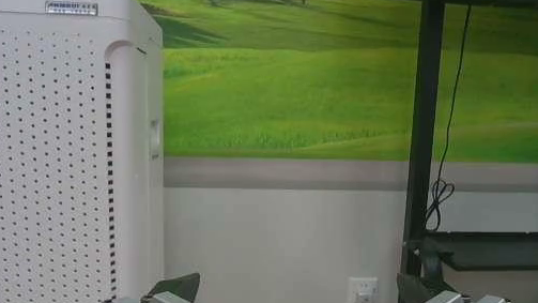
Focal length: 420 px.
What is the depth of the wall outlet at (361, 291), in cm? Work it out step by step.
Physical span ≈ 8.4 cm
Edges: (348, 291), (377, 291)
Span in the image = 377 − 348 = 29 px
Distance from the camera = focal length × physical span / span in the image = 420 × 8.4 / 29 = 121.7 cm
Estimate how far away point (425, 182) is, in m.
1.05
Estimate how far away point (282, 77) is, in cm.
112.8
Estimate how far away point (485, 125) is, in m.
1.18
